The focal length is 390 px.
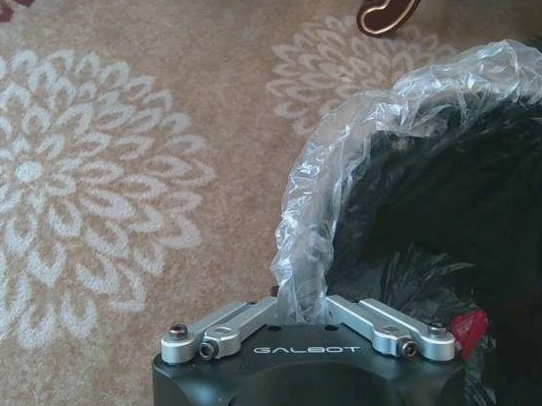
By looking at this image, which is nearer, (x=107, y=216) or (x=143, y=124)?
(x=107, y=216)

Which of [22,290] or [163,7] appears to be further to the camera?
[163,7]

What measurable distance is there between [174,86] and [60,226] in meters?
0.278

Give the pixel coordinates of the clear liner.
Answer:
(302, 257)

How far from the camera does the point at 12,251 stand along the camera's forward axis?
0.446m

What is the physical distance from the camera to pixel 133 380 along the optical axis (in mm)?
403

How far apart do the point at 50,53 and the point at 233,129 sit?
0.310m

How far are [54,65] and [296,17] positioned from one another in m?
0.444

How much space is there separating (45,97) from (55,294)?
11.69 inches

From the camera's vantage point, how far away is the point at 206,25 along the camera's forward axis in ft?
2.291

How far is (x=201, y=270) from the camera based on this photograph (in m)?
0.474

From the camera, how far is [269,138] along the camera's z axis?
1.950 feet

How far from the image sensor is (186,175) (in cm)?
53.7

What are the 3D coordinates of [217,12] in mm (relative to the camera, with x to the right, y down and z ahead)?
(-99, -357, 722)

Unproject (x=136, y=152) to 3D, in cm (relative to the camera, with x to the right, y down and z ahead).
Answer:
(-18.8, -7.0, 54.0)

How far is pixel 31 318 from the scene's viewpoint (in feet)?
1.362

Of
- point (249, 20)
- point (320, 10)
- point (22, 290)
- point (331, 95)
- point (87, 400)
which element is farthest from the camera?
point (320, 10)

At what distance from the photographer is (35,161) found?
50.6 centimetres
